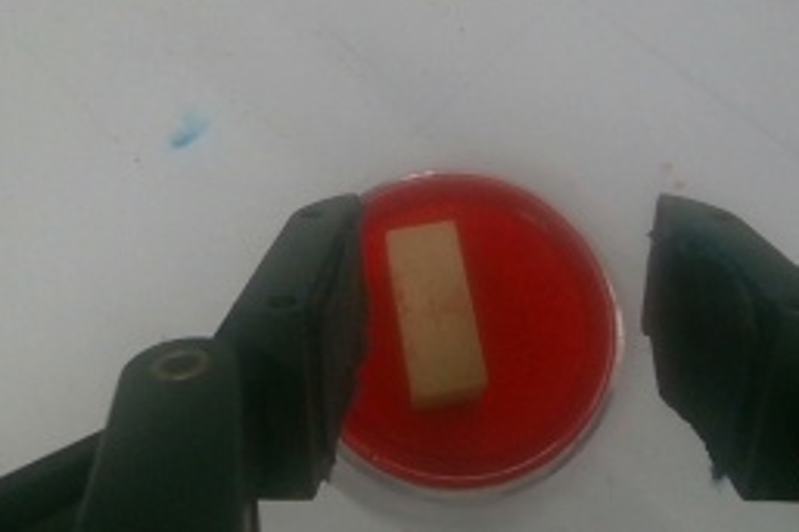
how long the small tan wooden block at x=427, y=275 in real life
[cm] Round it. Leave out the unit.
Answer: 4
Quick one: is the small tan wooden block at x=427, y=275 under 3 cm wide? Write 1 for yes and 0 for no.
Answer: 1
